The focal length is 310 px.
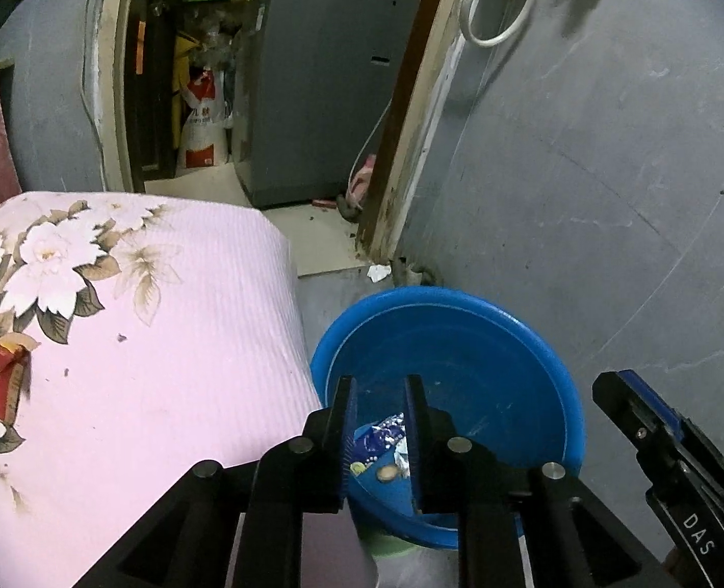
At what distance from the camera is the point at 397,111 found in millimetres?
724

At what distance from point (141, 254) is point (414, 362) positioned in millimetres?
336

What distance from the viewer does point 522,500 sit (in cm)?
5.8

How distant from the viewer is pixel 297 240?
102.2 centimetres

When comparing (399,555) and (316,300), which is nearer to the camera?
(399,555)

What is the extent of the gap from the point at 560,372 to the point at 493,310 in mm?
108

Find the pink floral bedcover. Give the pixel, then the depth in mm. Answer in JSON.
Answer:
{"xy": [145, 344], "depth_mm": 145}

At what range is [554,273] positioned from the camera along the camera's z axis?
0.56 m

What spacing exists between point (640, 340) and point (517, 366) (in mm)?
326

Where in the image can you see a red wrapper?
[4, 375]

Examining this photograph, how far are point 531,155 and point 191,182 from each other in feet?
4.26

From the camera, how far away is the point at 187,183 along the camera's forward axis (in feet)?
3.84

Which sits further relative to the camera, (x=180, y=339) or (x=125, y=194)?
(x=125, y=194)

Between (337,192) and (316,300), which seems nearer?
(316,300)

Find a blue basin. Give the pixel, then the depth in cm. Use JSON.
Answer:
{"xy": [502, 369], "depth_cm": 34.6}

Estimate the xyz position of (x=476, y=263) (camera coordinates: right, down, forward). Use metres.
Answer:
(0.299, -0.081, 0.777)

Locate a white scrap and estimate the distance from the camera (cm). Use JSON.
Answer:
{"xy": [378, 271], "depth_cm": 95.7}

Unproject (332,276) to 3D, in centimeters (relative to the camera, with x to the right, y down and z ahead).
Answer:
(-8.8, -5.2, 92.7)

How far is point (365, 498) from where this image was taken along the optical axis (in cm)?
17.5

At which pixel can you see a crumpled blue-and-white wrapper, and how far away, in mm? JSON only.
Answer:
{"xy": [379, 435], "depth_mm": 451}

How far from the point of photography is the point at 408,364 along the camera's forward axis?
403 millimetres

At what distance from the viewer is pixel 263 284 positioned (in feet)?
0.70

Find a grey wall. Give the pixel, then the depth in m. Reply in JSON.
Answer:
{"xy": [629, 191], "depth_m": 0.374}
